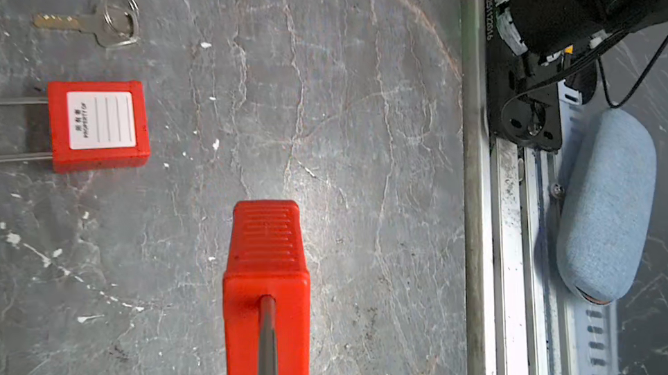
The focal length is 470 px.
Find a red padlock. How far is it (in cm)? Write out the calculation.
Pixel: (265, 291)
Edges: (222, 303), (310, 303)
Size in pixels = 310 − 222 = 88 px
True size ≈ 2.0 cm
Distance from the camera = focal length × true size / size in pixels = 470 × 2.0 / 88 = 10.7 cm
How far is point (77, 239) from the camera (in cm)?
23.1
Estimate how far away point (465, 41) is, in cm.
37.9
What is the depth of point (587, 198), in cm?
34.7
